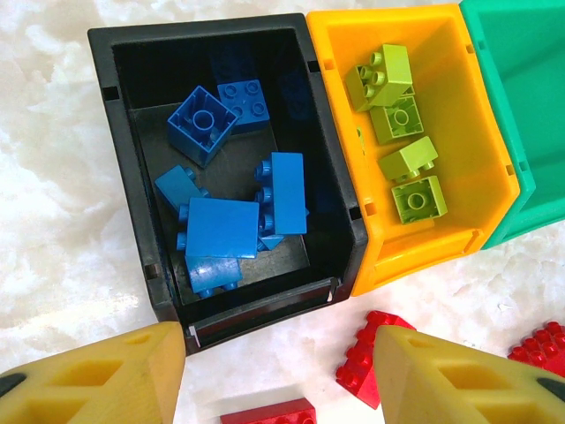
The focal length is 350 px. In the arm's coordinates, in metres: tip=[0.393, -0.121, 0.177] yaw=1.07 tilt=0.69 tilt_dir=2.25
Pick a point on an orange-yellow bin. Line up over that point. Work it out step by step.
Orange-yellow bin: pixel (341, 106)
Where the gripper would land: (216, 305)
Offset right in the image ≈ 0.062 m
Offset up in the image ≈ 0.116 m
Image right, in the arm's axes = (cos(yaw), sin(yaw)) = (cos(1.07), sin(1.07)) = (0.480, 0.877)
Image up, in the arm's axes = (-sin(yaw), cos(yaw)) = (-0.877, 0.480)
Move = offset right · image right + offset up · image up = 0.062 · (0.480, 0.877) + 0.116 · (-0.877, 0.480) = (-0.072, 0.110) m
Target = tip + move = (0.393, -0.121) + (-0.072, 0.110) = (0.321, -0.011) m
Length of the move = √((-0.072)² + 0.110²) = 0.131 m
Lined up to begin with (within 0.02 m)? 0.131 ≥ 0.02, so no
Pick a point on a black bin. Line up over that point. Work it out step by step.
Black bin: pixel (115, 132)
Where the gripper would land: (216, 305)
Offset right in the image ≈ -0.058 m
Offset up in the image ≈ 0.085 m
Image right, in the arm's axes = (cos(yaw), sin(yaw)) = (cos(1.07), sin(1.07)) = (0.480, 0.877)
Image up, in the arm's axes = (-sin(yaw), cos(yaw)) = (-0.877, 0.480)
Move = offset right · image right + offset up · image up = -0.058 · (0.480, 0.877) + 0.085 · (-0.877, 0.480) = (-0.102, -0.010) m
Target = tip + move = (0.393, -0.121) + (-0.102, -0.010) = (0.291, -0.131) m
Length of the move = √((-0.102)² + (-0.010)²) = 0.102 m
Lined up to begin with (within 0.02 m)? 0.102 ≥ 0.02, so no
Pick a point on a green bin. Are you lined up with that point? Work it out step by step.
Green bin: pixel (521, 87)
Where the gripper would land: (216, 305)
Offset right in the image ≈ 0.277 m
Offset up in the image ≈ 0.194 m
Image right, in the arm's axes = (cos(yaw), sin(yaw)) = (cos(1.07), sin(1.07)) = (0.480, 0.877)
Image up, in the arm's axes = (-sin(yaw), cos(yaw)) = (-0.877, 0.480)
Move = offset right · image right + offset up · image up = 0.277 · (0.480, 0.877) + 0.194 · (-0.877, 0.480) = (-0.037, 0.336) m
Target = tip + move = (0.393, -0.121) + (-0.037, 0.336) = (0.356, 0.215) m
Length of the move = √((-0.037)² + 0.336²) = 0.338 m
Lined up (within 0.02 m)? 0.338 ≥ 0.02, so no
